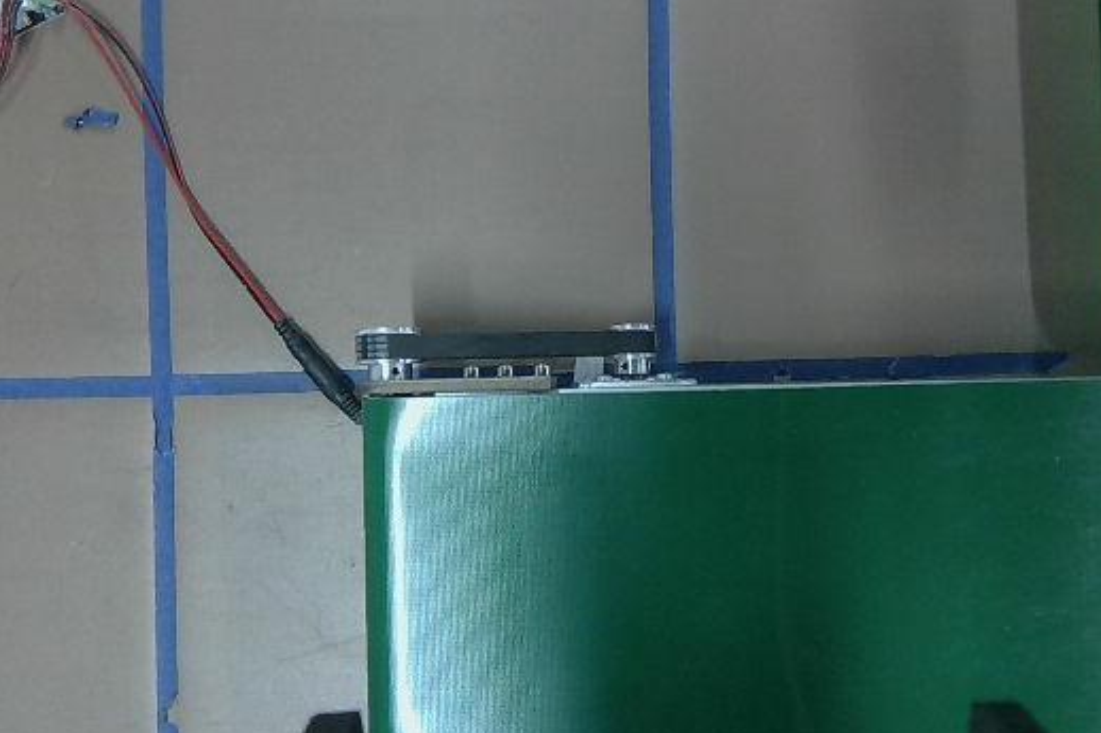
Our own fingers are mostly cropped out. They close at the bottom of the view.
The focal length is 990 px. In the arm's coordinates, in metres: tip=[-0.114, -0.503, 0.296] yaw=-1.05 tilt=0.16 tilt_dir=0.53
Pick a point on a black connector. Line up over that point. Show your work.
Black connector: pixel (336, 387)
Spot straight below the gripper: (621, 550)
Offset right in the image ≈ -0.130 m
Offset up in the image ≈ 0.070 m
Image right, in the arm's axes = (cos(yaw), sin(yaw)) = (cos(-1.05), sin(-1.05)) = (0.498, -0.867)
Image up, in the arm's axes = (-sin(yaw), cos(yaw)) = (0.867, 0.498)
Move = offset right · image right + offset up · image up = -0.130 · (0.498, -0.867) + 0.070 · (0.867, 0.498) = (-0.004, 0.148) m
New position = tip + move = (-0.114, -0.503) + (-0.004, 0.148) = (-0.118, -0.355) m
Length of the move = √((-0.004)² + 0.148²) = 0.148 m
Already lined up (within 0.02 m)? 0.148 ≥ 0.02, so no
